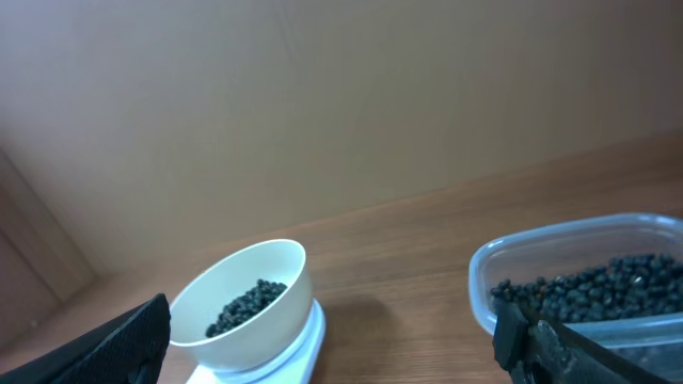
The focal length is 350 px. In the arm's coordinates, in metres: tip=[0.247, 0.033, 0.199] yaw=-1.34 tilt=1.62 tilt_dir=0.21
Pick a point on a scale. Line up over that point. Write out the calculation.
Scale: pixel (288, 368)
Going straight down, the gripper lands: below the image
Offset right in the image ≈ -0.132 m
Offset up in the image ≈ 0.180 m
Image right, in the arm's axes = (cos(yaw), sin(yaw)) = (cos(-1.34), sin(-1.34)) = (0.229, -0.973)
Image up, in the arm's axes = (-sin(yaw), cos(yaw)) = (0.973, 0.229)
Move = offset right * image right + offset up * image up = -0.132 * (0.229, -0.973) + 0.180 * (0.973, 0.229) = (0.145, 0.170) m
New position = tip + move = (0.247, 0.033) + (0.145, 0.170) = (0.392, 0.203) m
Length of the move = sqrt(0.145^2 + 0.170^2) = 0.223 m
Lined up before moving (within 0.02 m)? 0.223 >= 0.02, so no
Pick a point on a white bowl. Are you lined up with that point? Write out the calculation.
White bowl: pixel (231, 352)
Going straight down, the gripper lands: below the image
Offset right in the image ≈ -0.159 m
Offset up in the image ≈ 0.159 m
Image right, in the arm's axes = (cos(yaw), sin(yaw)) = (cos(-1.34), sin(-1.34)) = (0.229, -0.973)
Image up, in the arm's axes = (-sin(yaw), cos(yaw)) = (0.973, 0.229)
Move = offset right * image right + offset up * image up = -0.159 * (0.229, -0.973) + 0.159 * (0.973, 0.229) = (0.118, 0.191) m
New position = tip + move = (0.247, 0.033) + (0.118, 0.191) = (0.365, 0.224) m
Length of the move = sqrt(0.118^2 + 0.191^2) = 0.225 m
Lined up (within 0.02 m)? 0.225 >= 0.02, so no
